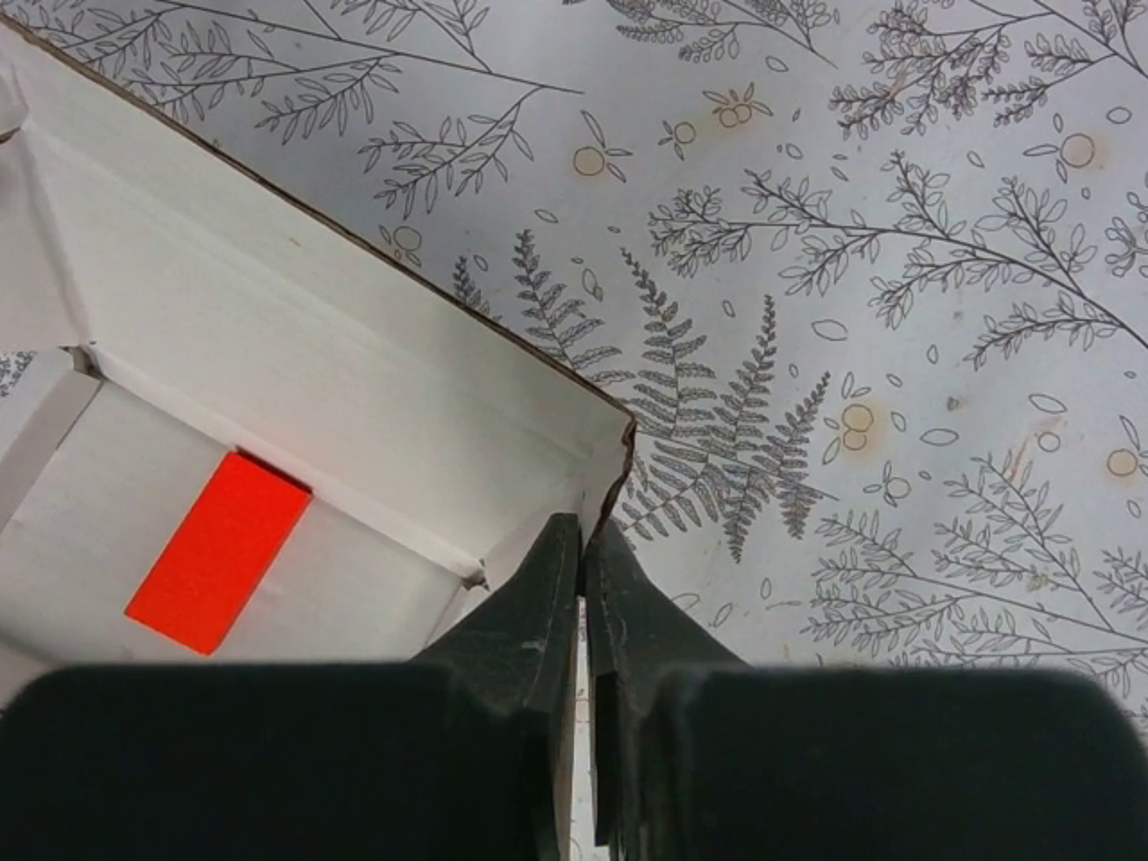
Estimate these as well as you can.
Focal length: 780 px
If the small red block located at (228, 539) were pushed directly away from the centre of the photo, which way would it move in the image, right or left?
Answer: left
If you counted objects on each side of the photo's vertical midline, which side's count, right or left, would include the paper box located at (264, 341)?
Answer: left
